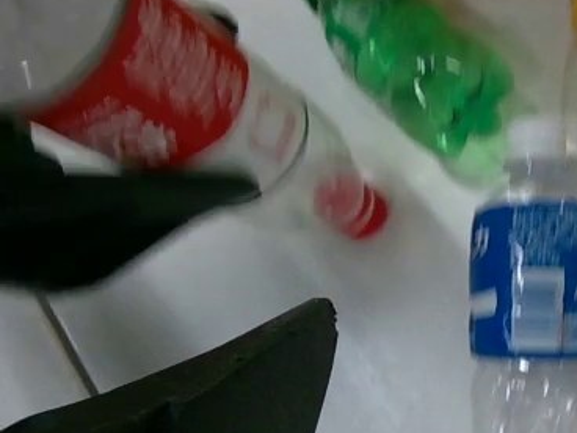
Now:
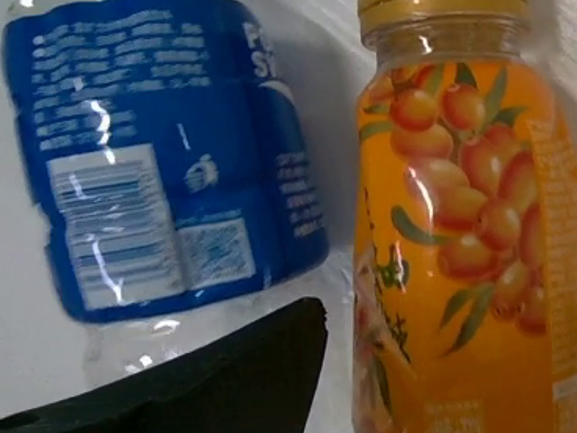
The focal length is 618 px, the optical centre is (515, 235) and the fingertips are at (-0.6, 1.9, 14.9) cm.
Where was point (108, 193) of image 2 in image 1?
[539, 292]
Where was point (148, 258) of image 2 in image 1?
[548, 329]
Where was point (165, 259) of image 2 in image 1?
[556, 331]
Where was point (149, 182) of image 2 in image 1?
[560, 289]
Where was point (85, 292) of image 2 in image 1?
[513, 341]
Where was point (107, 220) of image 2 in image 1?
[534, 305]
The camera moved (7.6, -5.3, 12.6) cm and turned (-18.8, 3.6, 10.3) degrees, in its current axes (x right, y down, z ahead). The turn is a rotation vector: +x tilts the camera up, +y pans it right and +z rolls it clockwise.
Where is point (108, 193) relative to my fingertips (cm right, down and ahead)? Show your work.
Match in image 1: (539, 292)
Lens distortion: small
Corrected for the turn = (539, 292) rotated by (18.8, -3.6, -10.3) degrees = (492, 86)
Disparity in x = 492 - 108 = 384 px
Pixels from centre = 492 - 515 = -23 px
Depth = (focal length × move right - pixels from centre × move ahead) / disparity = (618 × 7.6 - (-23) × 12.6) / 384 = (4696.8 - (-289.8)) / 384 = 4986.6 / 384 = 13.0 cm
Right of the camera = (x - centre x) × depth / focal length = (108 - 515) × 13.0 / 618 = -8.6 cm
Down from the camera = (y - centre y) × depth / focal length = (193 - 235) × 13.0 / 618 = -0.9 cm
Offset = (right, down, depth) - fingertips = (-8.6, -0.9, 13.0) - (-0.6, 1.9, 14.9) = (-8.0, -2.8, -1.9) cm
Between the fingers? no
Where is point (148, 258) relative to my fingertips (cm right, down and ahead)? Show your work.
Match in image 1: (548, 329)
Lens distortion: small
Corrected for the turn = (548, 329) rotated by (18.8, -3.6, -10.3) degrees = (507, 121)
Disparity in x = 507 - 148 = 359 px
Pixels from centre = 507 - 515 = -8 px
Depth = (focal length × move right - pixels from centre × move ahead) / disparity = (618 × 7.6 - (-8) × 12.6) / 359 = (4696.8 - (-100.8)) / 359 = 4797.6 / 359 = 13.4 cm
Right of the camera = (x - centre x) × depth / focal length = (148 - 515) × 13.4 / 618 = -8.0 cm
Down from the camera = (y - centre y) × depth / focal length = (258 - 235) × 13.4 / 618 = 0.5 cm
Offset = (right, down, depth) - fingertips = (-8.0, 0.5, 13.4) - (-0.6, 1.9, 14.9) = (-7.4, -1.4, -1.5) cm
Between the fingers? no
